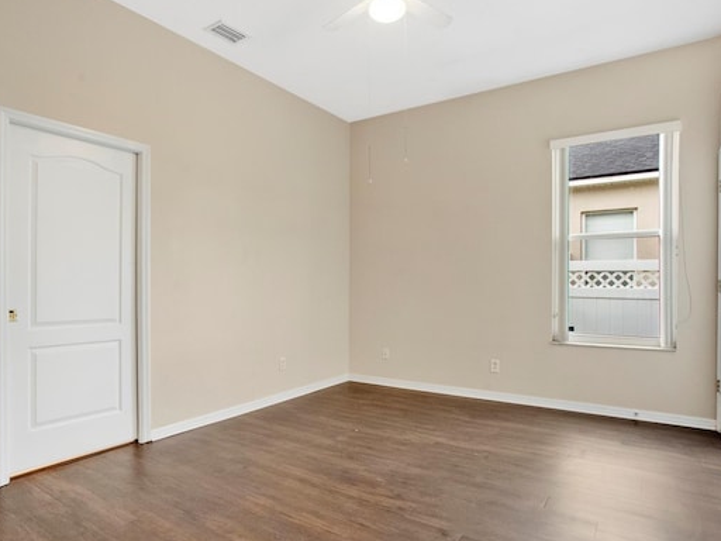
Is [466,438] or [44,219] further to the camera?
[466,438]

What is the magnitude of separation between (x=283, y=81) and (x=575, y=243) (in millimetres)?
3192

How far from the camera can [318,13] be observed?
341cm

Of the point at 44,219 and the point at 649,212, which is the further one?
the point at 649,212

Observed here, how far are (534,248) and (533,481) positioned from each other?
238cm

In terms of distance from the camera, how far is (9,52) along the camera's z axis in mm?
2653

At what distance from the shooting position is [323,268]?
209 inches

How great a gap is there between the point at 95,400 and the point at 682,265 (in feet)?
15.2

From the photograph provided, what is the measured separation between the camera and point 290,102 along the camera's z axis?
4857 millimetres

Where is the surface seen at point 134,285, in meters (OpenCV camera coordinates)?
(-1.70, 0.11, 3.41)

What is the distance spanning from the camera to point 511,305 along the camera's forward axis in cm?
469

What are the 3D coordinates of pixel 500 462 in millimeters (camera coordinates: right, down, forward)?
(907, 1256, 3092)

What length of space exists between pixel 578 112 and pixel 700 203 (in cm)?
127

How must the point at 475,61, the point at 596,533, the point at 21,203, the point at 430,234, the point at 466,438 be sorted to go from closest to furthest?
the point at 596,533
the point at 21,203
the point at 466,438
the point at 475,61
the point at 430,234

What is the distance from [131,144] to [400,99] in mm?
2856

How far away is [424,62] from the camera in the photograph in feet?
13.8

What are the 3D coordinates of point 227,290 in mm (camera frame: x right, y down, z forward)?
(-1182, 182, 4069)

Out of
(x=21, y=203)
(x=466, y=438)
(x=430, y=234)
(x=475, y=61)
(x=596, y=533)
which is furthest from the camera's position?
(x=430, y=234)

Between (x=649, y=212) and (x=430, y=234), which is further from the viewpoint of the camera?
(x=430, y=234)

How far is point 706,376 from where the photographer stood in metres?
3.90

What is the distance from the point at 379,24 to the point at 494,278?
2.57m

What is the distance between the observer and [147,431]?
3.36m

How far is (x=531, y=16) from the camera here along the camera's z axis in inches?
138
